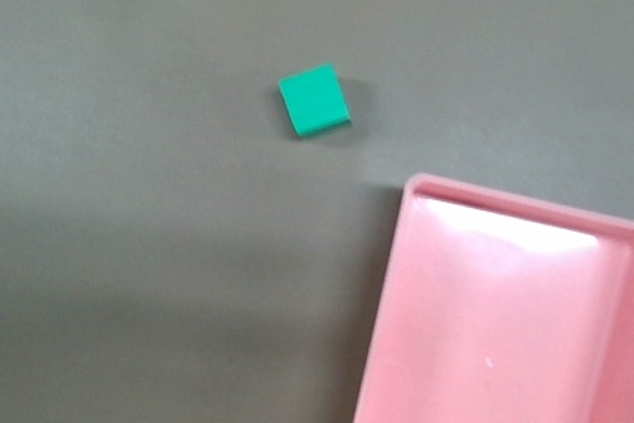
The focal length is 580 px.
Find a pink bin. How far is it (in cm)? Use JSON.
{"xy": [530, 312], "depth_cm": 56.3}
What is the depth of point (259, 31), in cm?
53.2
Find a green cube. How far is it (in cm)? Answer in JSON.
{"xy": [314, 97], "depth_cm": 49.2}
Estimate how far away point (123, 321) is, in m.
0.56
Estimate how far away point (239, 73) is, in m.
0.54
